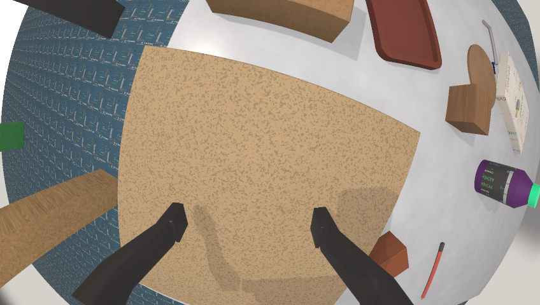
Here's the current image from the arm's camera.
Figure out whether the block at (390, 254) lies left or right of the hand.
right

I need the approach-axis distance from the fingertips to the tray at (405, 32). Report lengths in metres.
0.087

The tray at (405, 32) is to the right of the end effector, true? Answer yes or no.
Yes.

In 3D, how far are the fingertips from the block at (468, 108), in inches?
9.4

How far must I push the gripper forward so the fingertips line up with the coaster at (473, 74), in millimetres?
82

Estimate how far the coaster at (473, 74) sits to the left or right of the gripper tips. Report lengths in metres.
right by 0.298

